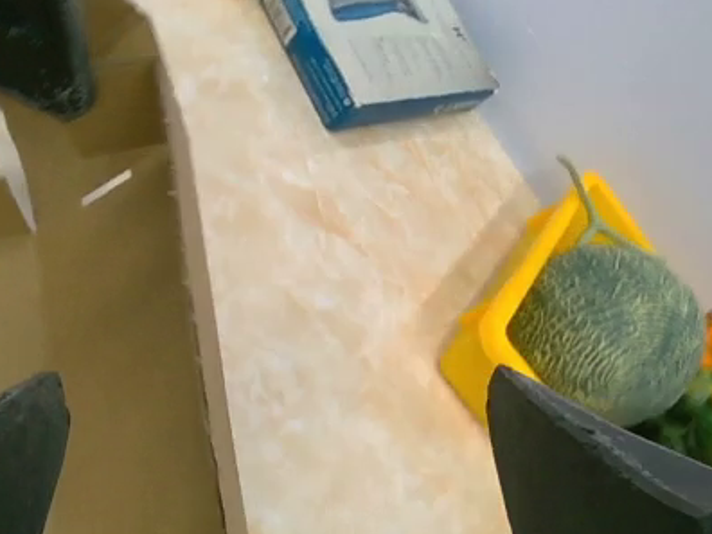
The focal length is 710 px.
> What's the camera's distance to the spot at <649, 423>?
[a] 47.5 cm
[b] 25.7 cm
[a]
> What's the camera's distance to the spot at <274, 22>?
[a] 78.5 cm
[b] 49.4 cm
[b]
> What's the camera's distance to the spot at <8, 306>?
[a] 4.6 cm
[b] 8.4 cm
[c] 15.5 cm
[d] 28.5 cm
[d]
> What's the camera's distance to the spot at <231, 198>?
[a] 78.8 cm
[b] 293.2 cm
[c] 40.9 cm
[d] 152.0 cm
[c]
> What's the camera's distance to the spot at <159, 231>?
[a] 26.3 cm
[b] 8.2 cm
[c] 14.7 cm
[a]
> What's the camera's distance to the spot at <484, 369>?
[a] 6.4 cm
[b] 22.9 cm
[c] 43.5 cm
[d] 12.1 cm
[c]
